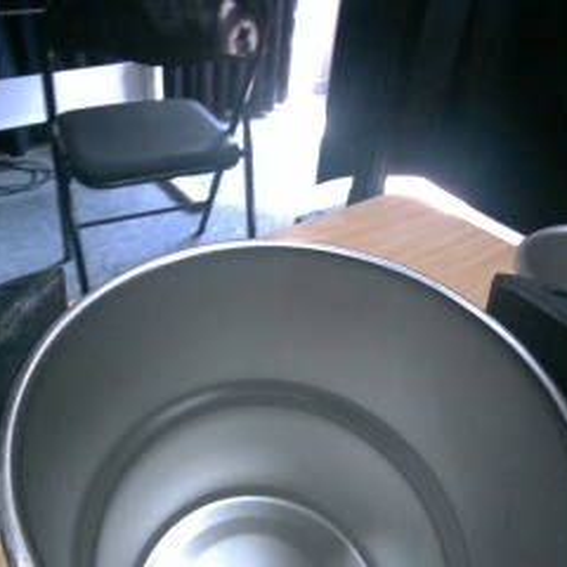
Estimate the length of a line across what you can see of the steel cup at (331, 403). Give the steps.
Real size ≈ 7.4 cm
Edges: (8, 403), (563, 403)
Size in pixels = 563 - 8 = 555 px
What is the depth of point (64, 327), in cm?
7.5
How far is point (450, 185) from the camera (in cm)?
153.7
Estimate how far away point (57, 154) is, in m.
1.045
